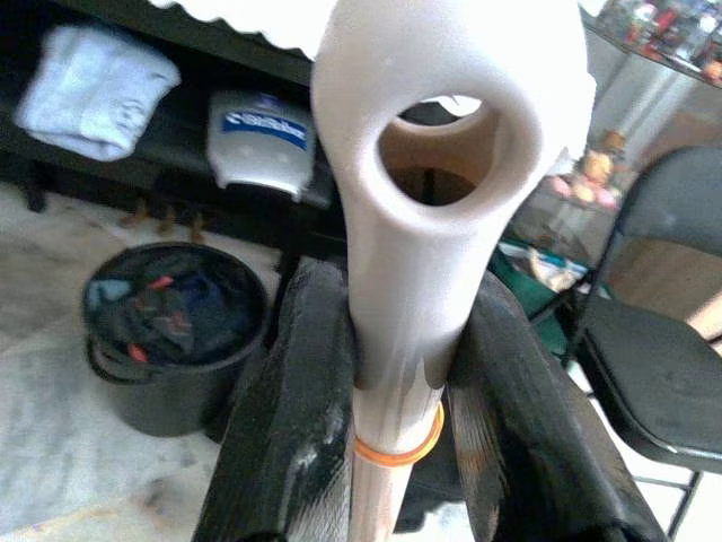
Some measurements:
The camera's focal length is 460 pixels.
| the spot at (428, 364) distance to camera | 8 cm |
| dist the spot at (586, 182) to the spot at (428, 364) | 131 cm |
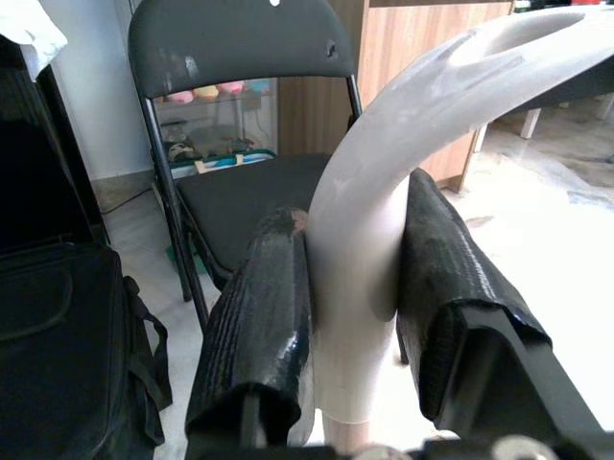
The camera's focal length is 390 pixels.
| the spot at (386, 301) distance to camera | 8 cm |
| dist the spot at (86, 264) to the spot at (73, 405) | 33 cm |
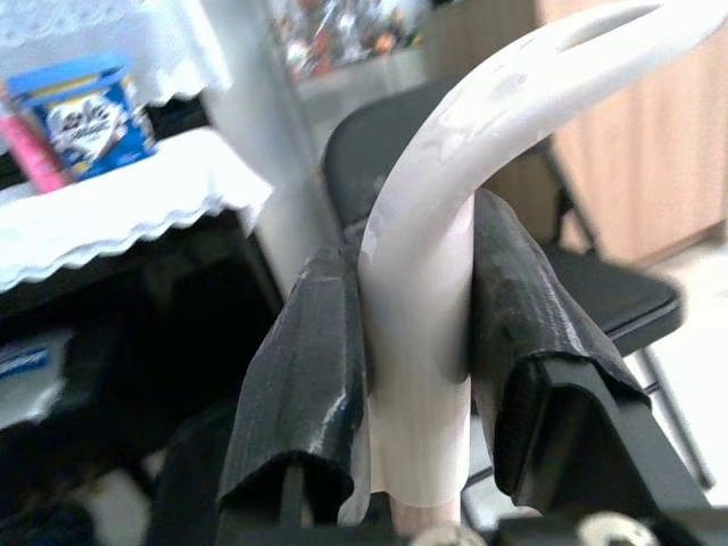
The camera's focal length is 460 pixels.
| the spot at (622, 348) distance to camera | 63 cm |
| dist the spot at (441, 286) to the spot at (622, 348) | 67 cm |
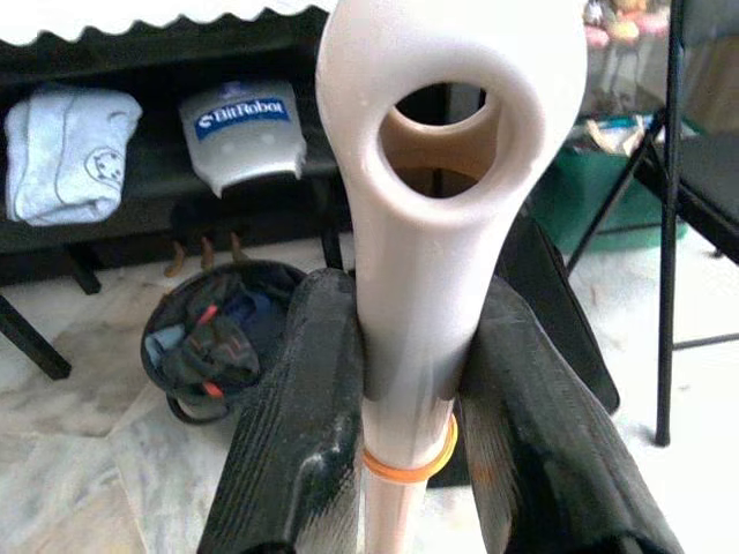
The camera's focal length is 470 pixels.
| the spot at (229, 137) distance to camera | 69 cm |
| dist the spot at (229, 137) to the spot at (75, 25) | 22 cm |
